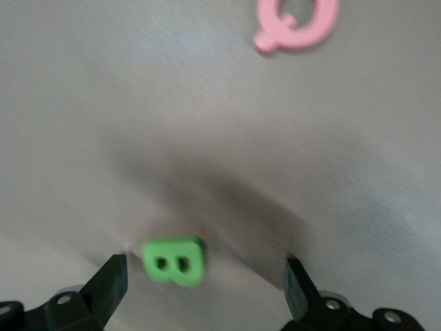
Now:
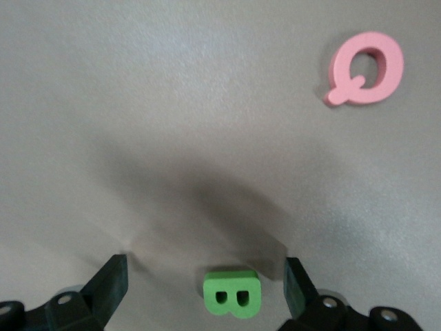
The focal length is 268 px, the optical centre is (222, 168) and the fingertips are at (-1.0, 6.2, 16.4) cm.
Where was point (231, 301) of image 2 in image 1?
[173, 267]
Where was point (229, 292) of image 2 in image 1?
[169, 257]
